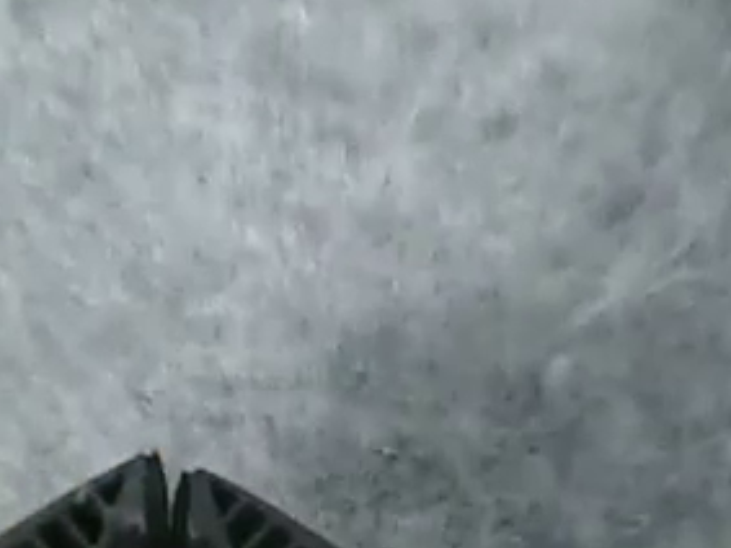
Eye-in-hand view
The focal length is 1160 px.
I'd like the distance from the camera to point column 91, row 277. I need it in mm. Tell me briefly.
Approximately 180 mm.

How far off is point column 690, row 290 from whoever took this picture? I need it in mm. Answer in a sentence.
That's 183 mm.

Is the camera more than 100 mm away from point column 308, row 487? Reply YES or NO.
YES

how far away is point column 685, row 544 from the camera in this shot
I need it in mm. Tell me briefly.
Close to 173 mm.

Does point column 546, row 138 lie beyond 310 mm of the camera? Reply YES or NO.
NO

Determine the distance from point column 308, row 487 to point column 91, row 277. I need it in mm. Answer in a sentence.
That's roughly 47 mm.

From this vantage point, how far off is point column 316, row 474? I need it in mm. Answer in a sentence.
That's 174 mm.

